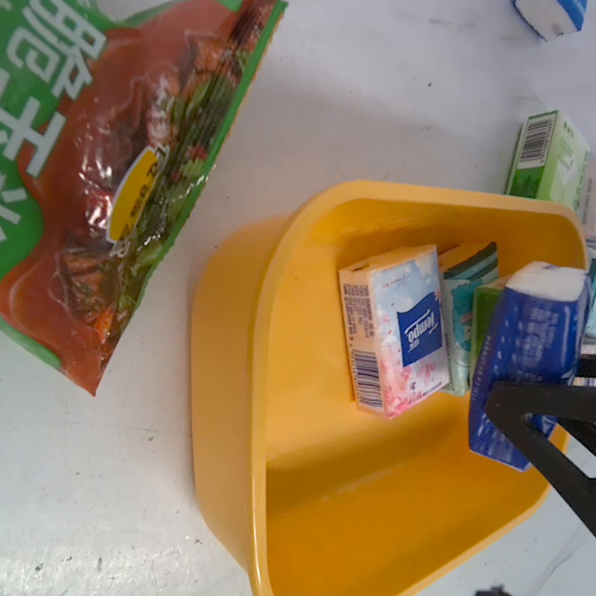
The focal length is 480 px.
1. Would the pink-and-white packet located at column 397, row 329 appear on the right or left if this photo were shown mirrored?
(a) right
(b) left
(b) left
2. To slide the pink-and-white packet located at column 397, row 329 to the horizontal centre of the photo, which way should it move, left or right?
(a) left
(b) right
(a) left
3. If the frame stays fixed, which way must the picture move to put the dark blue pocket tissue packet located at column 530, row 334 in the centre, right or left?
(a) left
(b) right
(a) left
